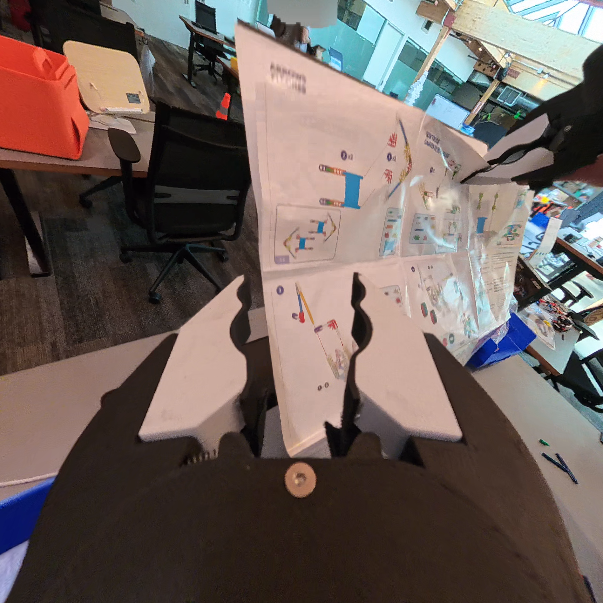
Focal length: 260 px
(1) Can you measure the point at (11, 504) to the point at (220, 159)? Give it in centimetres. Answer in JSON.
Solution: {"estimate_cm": 117.9}
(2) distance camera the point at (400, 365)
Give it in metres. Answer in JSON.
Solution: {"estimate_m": 0.078}
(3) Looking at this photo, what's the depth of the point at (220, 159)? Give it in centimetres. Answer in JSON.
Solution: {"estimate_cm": 108.5}
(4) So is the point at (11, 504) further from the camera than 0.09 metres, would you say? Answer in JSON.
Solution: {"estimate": true}
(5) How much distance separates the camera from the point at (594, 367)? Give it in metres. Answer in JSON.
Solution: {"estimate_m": 2.021}
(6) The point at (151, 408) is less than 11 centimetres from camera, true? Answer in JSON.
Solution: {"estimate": true}
